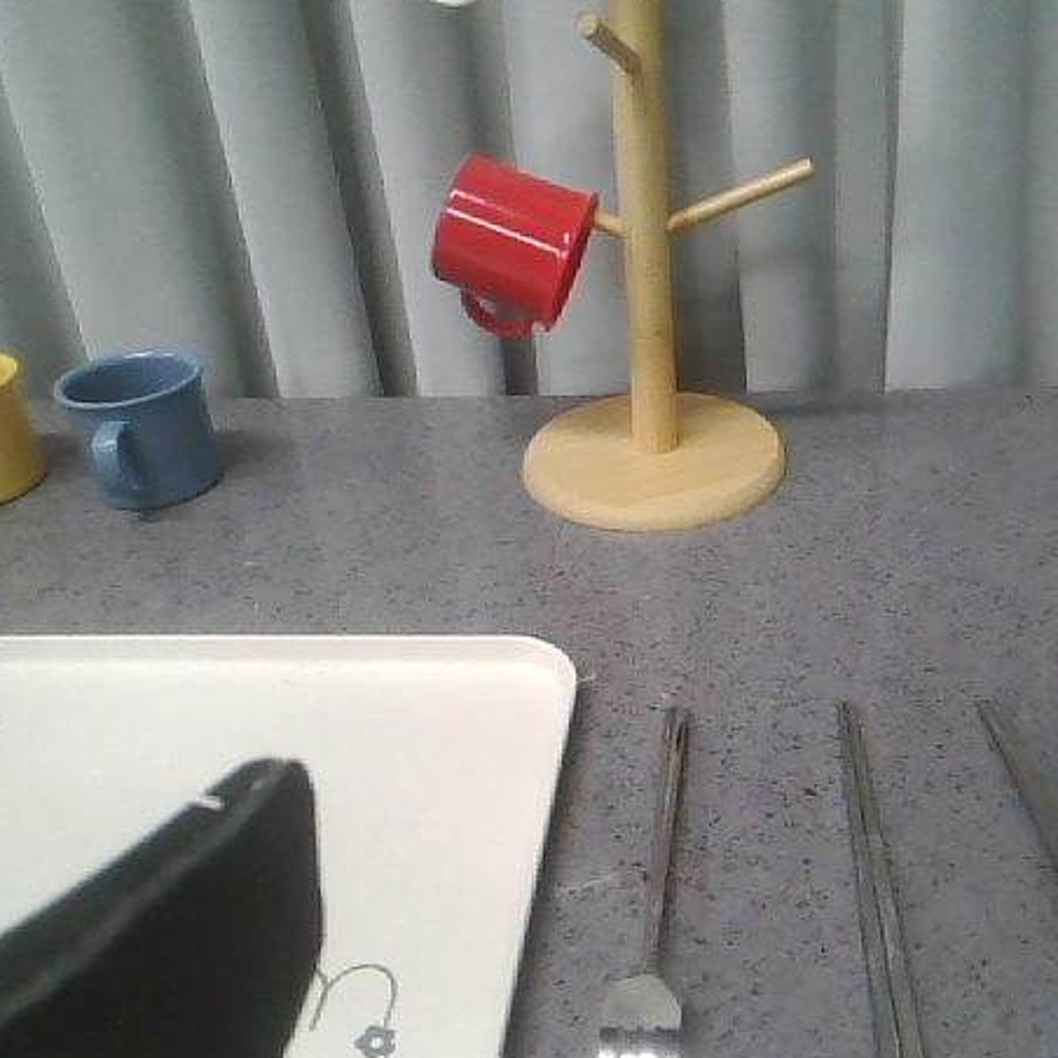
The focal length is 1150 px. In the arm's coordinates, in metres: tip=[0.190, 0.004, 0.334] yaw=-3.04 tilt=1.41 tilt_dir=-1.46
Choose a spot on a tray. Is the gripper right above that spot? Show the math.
Tray: pixel (71, 738)
Spot straight below the gripper: below the picture
Offset right in the picture ≈ -0.267 m
Offset up in the picture ≈ 0.279 m
Picture right, in the arm's axes = (cos(yaw), sin(yaw)) = (cos(-3.04), sin(-3.04)) = (-0.995, -0.101)
Picture up, in the arm's axes = (-sin(yaw), cos(yaw)) = (0.101, -0.995)
Move = offset right · picture right + offset up · picture up = -0.267 · (-0.995, -0.101) + 0.279 · (0.101, -0.995) = (0.294, -0.251) m
Target = tip + move = (0.190, 0.004) + (0.294, -0.251) = (0.484, -0.247) m
Length of the move = √(0.294² + (-0.251)²) = 0.387 m
Lined up (within 0.02 m)? 0.387 ≥ 0.02, so no
